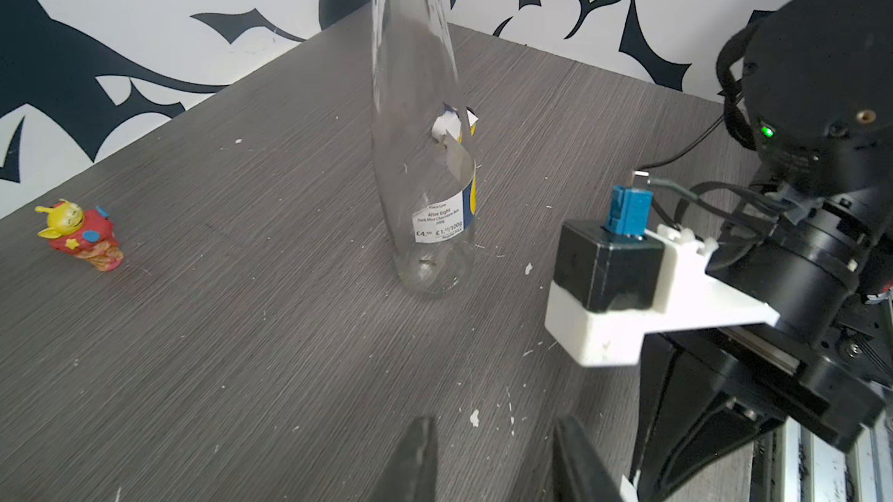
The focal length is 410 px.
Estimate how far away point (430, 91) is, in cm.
24.9
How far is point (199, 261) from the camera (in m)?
0.395
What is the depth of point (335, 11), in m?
0.740
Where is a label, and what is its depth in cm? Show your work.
Pixel: (442, 220)
Opposite edges: (414, 236), (475, 200)
Span in the image = √((475 - 414)² + (236 - 200)²) = 71 px
Physical span ≈ 5.2 cm
Depth = focal length × physical span / span in the image = 410 × 5.2 / 71 = 30.0 cm
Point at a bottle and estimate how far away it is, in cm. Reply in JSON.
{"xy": [422, 123], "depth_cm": 25.8}
